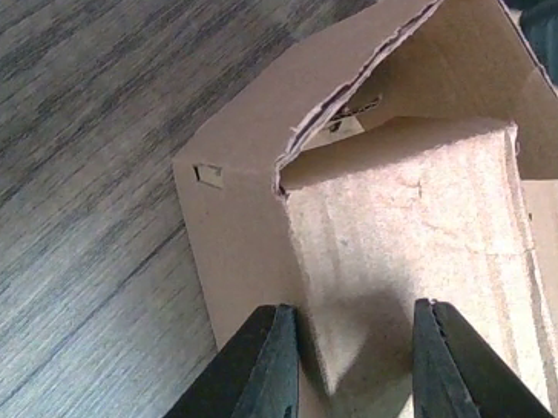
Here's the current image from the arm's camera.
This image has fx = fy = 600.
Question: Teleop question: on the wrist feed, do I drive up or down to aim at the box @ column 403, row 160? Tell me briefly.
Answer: Up in the wrist-cam view.

